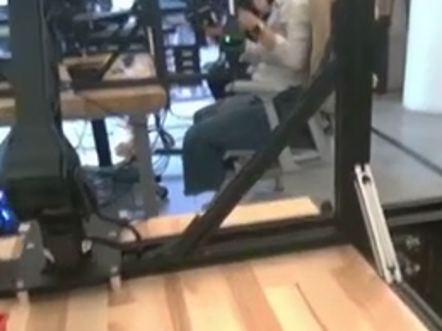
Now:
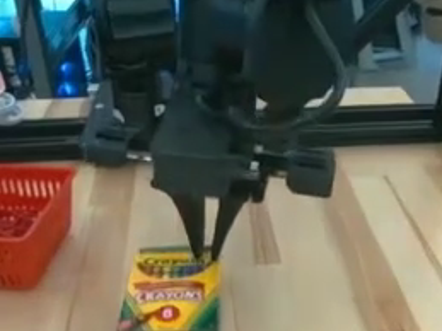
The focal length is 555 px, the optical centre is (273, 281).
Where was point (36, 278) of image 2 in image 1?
out of view
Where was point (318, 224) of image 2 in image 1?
out of view
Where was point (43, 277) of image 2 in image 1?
out of view
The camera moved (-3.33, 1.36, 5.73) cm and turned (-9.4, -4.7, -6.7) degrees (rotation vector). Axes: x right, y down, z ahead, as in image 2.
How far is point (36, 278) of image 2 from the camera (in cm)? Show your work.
Same point in image 1: out of view, so can't triangulate
Depth ≈ 43.9 cm
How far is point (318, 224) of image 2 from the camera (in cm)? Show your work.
Same point in image 1: out of view, so can't triangulate
Depth ≈ 51.4 cm
